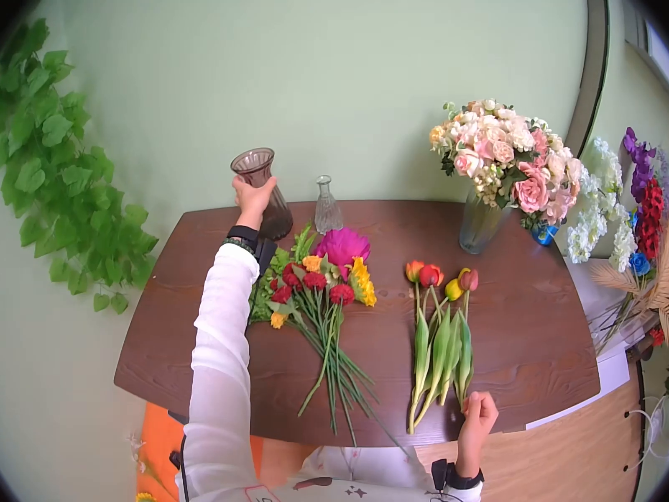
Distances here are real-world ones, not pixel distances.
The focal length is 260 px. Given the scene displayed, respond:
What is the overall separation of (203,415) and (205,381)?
41mm

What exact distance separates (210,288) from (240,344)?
3.39 inches

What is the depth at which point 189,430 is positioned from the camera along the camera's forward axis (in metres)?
0.188

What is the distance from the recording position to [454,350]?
1.264ft

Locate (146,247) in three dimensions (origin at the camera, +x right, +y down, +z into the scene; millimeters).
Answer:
(-588, -18, 650)

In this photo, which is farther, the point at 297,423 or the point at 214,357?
the point at 297,423

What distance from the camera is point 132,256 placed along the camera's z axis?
59.9cm

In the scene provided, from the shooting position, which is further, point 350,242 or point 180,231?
point 180,231

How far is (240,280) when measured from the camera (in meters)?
0.346

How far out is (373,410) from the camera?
1.180 ft

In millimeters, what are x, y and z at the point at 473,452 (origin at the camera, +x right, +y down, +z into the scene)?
(220, 311, 263)

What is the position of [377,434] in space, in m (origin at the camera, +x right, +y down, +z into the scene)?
(0.071, 0.296, 0.335)

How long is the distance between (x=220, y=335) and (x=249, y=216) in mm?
211

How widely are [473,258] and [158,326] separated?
78.2 cm

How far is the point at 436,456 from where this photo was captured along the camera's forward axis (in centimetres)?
76.2

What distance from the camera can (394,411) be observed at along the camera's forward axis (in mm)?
354

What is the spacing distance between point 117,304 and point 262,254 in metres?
0.571

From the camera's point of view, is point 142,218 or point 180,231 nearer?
point 142,218

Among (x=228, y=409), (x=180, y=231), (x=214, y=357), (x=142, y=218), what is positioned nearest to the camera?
(x=228, y=409)

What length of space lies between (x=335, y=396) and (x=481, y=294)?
37.2 centimetres

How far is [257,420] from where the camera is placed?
35.9 centimetres

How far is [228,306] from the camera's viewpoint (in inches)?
12.24

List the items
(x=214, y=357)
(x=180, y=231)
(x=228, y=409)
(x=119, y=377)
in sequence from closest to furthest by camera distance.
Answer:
1. (x=228, y=409)
2. (x=214, y=357)
3. (x=119, y=377)
4. (x=180, y=231)
